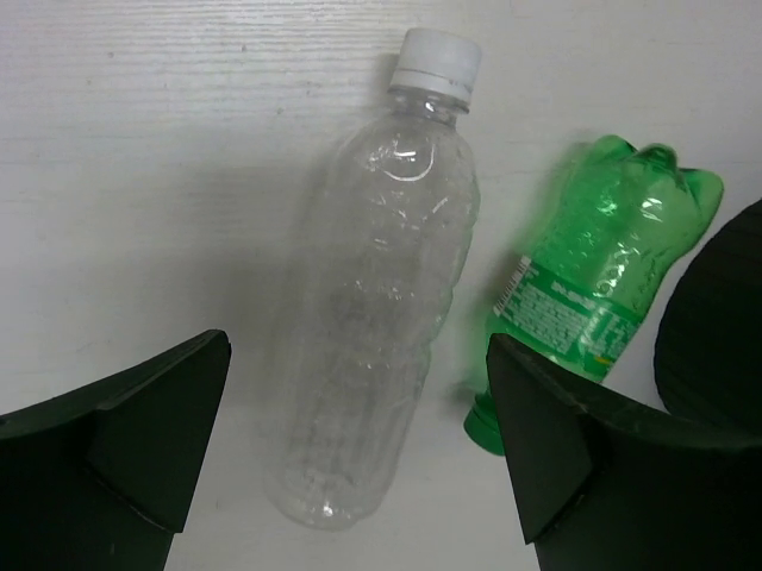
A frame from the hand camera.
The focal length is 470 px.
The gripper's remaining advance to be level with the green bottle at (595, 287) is 0.05 m.
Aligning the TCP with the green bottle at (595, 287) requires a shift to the right.
